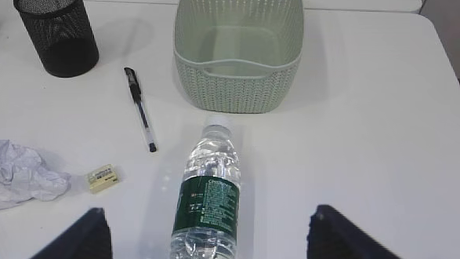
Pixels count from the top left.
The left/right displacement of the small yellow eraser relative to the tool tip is 4 inches to the left.
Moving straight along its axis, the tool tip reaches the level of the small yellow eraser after 11 inches.
